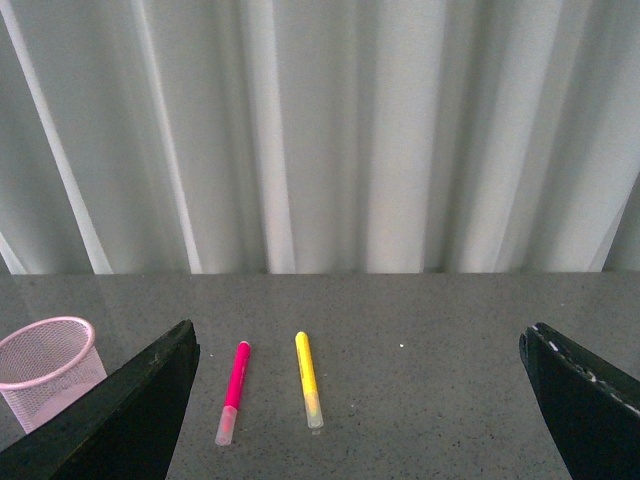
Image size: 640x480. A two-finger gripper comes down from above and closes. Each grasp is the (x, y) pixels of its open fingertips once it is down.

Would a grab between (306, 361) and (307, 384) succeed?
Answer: No

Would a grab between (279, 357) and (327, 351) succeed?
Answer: Yes

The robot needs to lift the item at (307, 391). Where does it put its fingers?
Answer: [[291, 374], [322, 370]]

